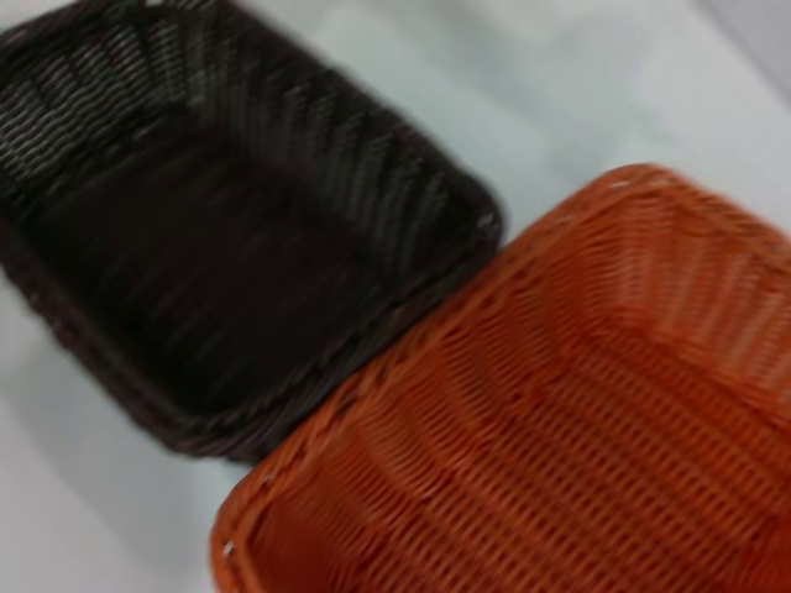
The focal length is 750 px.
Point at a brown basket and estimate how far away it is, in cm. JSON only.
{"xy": [211, 260], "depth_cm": 46.0}
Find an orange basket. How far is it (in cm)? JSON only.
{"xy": [556, 433], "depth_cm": 38.6}
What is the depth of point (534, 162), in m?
0.49
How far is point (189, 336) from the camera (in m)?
0.43
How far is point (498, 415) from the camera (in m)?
0.38
